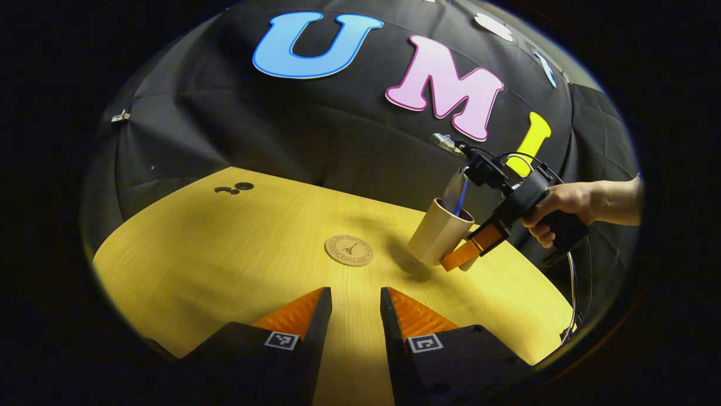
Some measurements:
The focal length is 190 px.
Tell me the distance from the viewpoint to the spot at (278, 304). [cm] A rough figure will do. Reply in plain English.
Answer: From where the picture was taken, the spot at (278, 304) is about 18 cm away.
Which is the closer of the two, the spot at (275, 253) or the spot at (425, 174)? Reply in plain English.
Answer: Depth-wise, of the spot at (275, 253) and the spot at (425, 174), the nearer is the spot at (275, 253).
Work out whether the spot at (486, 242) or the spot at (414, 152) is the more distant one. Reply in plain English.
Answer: Between the spot at (486, 242) and the spot at (414, 152), the object deeper in the scene is the spot at (414, 152).
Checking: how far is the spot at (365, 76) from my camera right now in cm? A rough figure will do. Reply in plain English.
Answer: The spot at (365, 76) sits 37 cm from the camera.
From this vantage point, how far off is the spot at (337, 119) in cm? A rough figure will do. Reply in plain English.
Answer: The camera sees the spot at (337, 119) at a depth of 44 cm.
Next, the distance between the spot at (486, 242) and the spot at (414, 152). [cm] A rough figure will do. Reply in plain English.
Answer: The distance separating the spot at (486, 242) and the spot at (414, 152) is roughly 37 cm.
